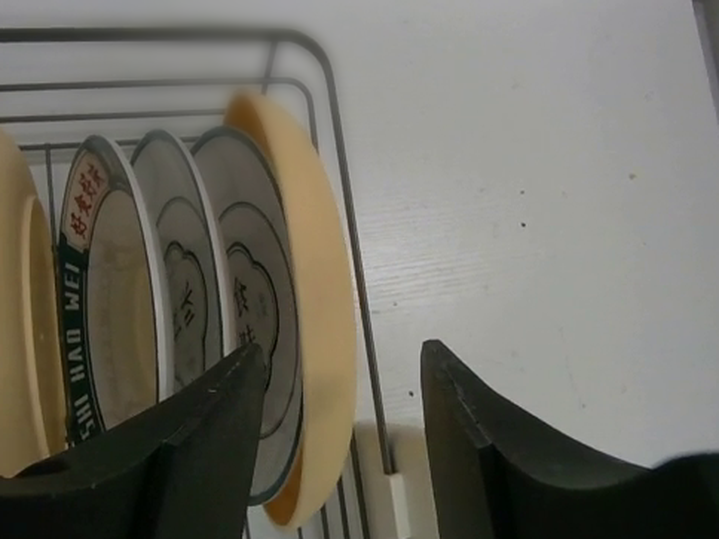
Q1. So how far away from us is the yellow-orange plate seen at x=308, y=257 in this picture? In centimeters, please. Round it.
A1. The camera is 19 cm from the yellow-orange plate seen at x=308, y=257.

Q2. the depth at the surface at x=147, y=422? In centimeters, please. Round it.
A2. It's 9 cm away.

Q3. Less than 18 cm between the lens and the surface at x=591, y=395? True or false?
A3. false

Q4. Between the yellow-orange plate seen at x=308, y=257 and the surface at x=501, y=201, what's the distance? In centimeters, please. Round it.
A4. About 28 cm apart.

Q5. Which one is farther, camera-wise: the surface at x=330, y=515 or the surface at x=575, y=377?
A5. The surface at x=575, y=377 is further away.

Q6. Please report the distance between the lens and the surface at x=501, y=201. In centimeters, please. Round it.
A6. Its depth is about 44 cm.

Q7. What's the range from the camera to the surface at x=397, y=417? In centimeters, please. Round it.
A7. Close to 39 cm.

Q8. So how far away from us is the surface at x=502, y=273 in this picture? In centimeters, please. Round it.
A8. It's roughly 43 cm from the lens.

